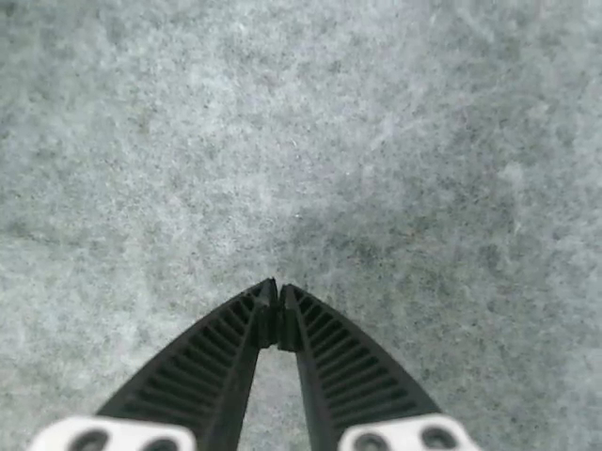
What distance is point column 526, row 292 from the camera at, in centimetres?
Roughly 13.4 cm from the viewpoint.
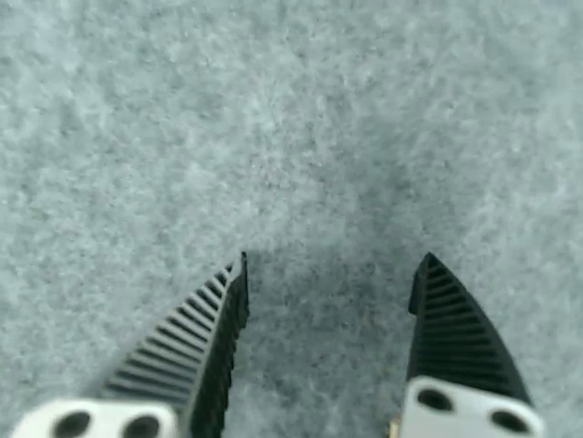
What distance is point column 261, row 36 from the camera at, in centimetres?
Roughly 11.3 cm from the viewpoint.
